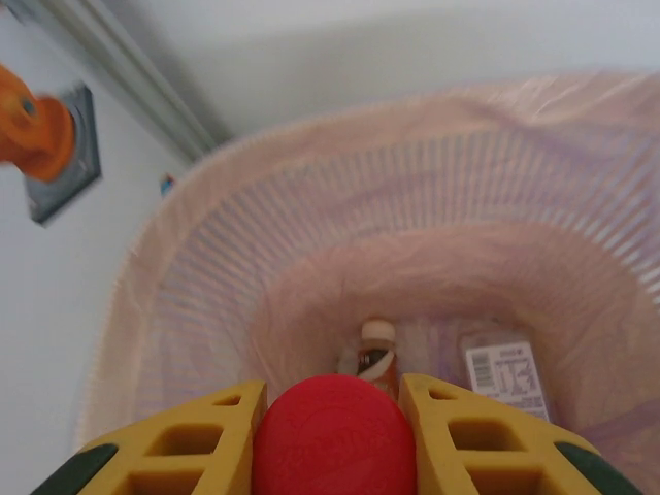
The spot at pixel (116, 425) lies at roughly 155 millimetres from the camera.
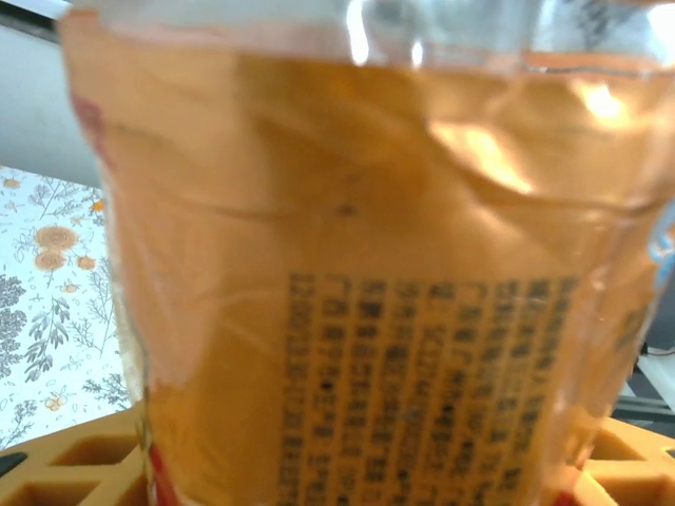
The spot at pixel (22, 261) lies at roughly 490 millimetres from the camera.
